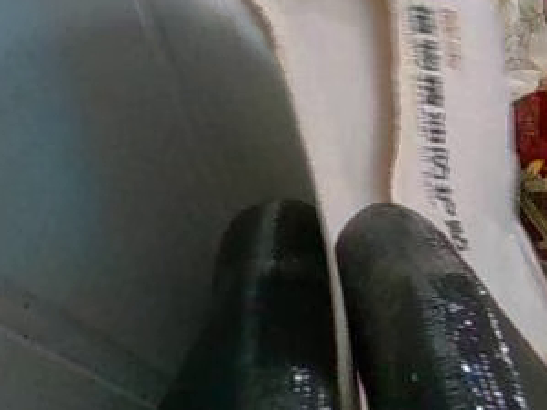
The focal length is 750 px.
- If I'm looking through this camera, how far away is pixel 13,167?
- 90 mm
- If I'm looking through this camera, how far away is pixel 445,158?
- 159 mm
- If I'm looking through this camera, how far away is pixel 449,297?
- 71 mm
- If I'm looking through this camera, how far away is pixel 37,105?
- 97 mm
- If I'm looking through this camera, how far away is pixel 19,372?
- 79 mm
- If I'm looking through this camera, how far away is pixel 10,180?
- 88 mm
